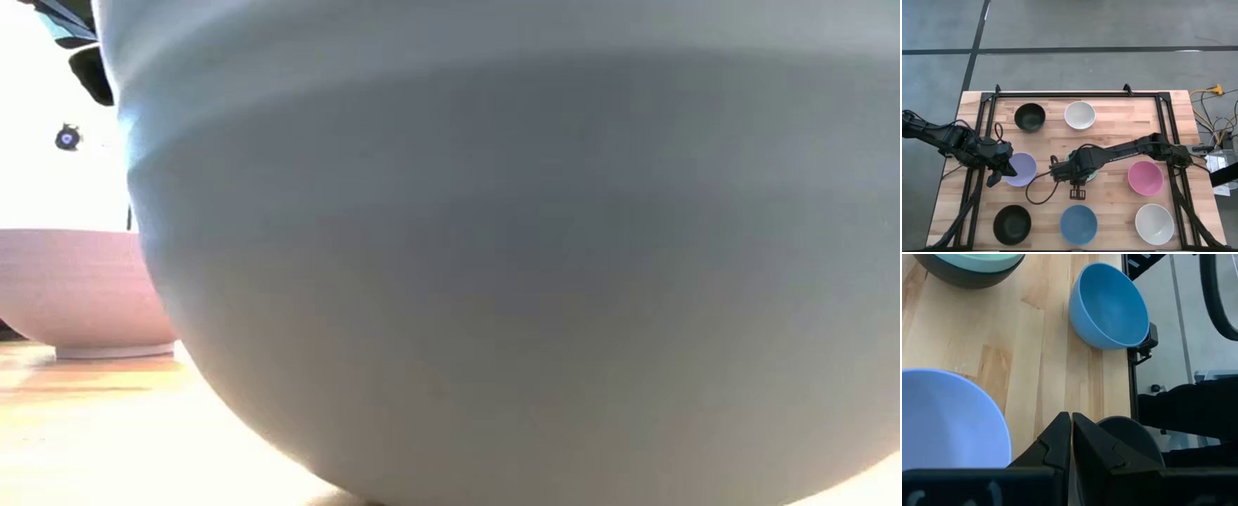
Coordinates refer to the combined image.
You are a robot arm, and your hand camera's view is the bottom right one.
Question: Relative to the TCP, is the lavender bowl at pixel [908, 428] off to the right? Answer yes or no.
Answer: no

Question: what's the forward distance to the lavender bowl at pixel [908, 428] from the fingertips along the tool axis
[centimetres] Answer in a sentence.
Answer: The lavender bowl at pixel [908, 428] lies ahead of the gripper tips, along the gripper axis, by 10.3 centimetres.

